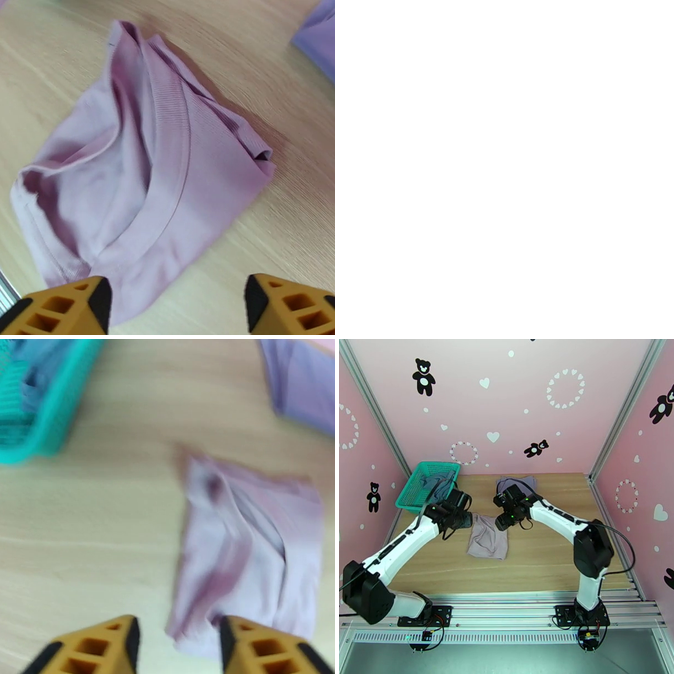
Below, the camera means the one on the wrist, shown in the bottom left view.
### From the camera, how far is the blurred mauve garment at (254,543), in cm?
25.6 cm.

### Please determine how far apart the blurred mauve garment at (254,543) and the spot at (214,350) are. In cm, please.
29.4 cm.

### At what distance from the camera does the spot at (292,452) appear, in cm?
27.8 cm.

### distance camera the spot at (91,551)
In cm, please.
25.9 cm.

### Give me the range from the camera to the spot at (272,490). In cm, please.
27.1 cm.

